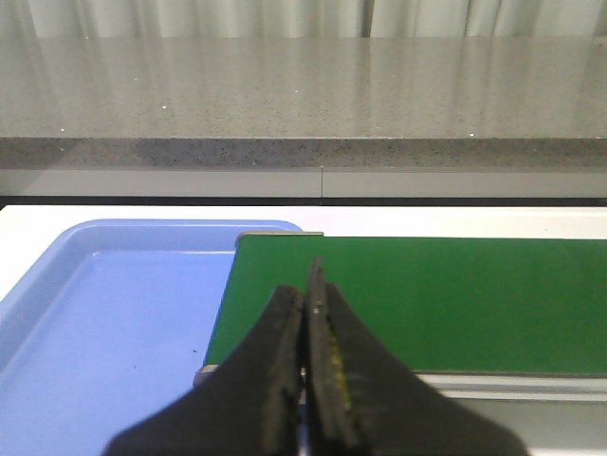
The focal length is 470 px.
From the camera, how far is the spot at pixel (377, 350)?
8.1 cm.

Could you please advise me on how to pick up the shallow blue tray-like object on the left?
Please grip it by its raised rim and keep it level as you lift.

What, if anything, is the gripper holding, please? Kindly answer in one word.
Nothing

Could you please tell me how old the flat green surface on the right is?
I'm sorry, but its age can't be told from this photo.

